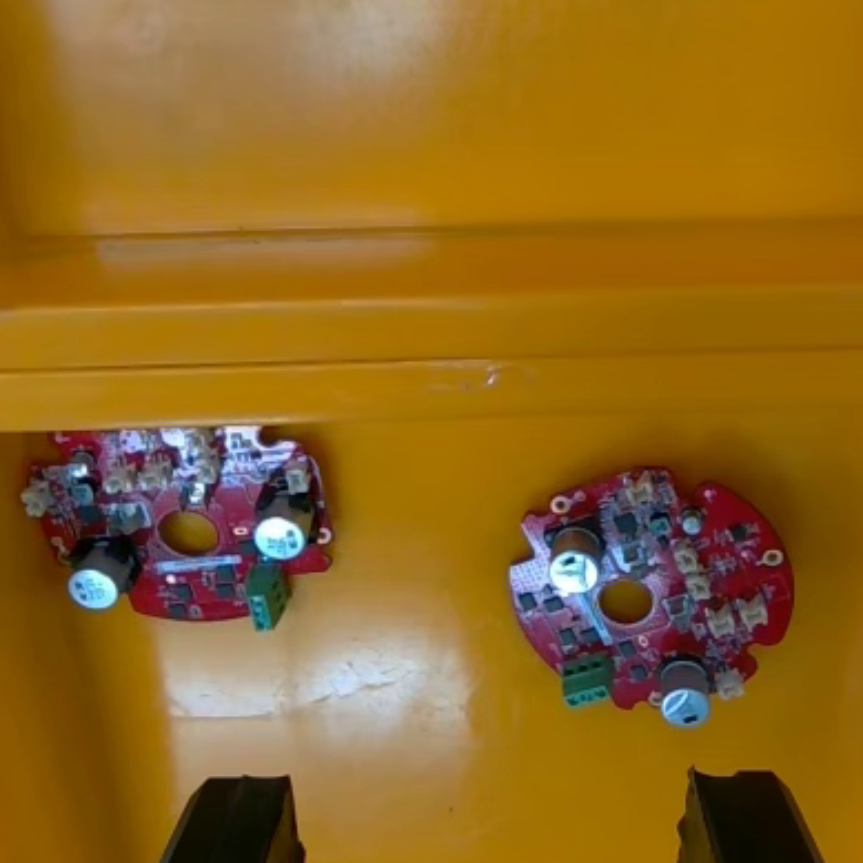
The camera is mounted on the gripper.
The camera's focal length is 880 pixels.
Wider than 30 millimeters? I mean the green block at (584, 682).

no

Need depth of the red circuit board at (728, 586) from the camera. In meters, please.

0.281 meters

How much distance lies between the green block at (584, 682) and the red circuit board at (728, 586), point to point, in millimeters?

59 millimeters

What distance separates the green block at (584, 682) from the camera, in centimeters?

29.4 centimeters

